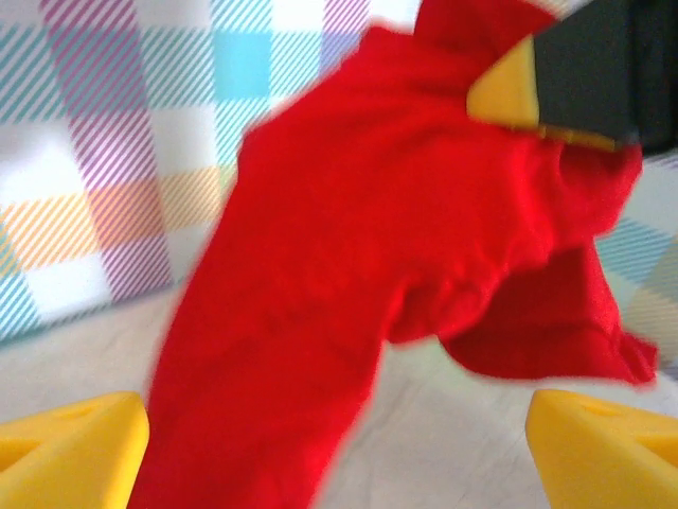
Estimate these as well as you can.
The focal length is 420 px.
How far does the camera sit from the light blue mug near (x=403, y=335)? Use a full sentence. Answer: This image doesn't seem to have a light blue mug in it.
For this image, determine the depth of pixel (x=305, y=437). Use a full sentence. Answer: From the lens, pixel (x=305, y=437) is about 15.5 cm away.
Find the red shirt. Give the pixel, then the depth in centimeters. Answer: (x=360, y=265), 16.4 cm
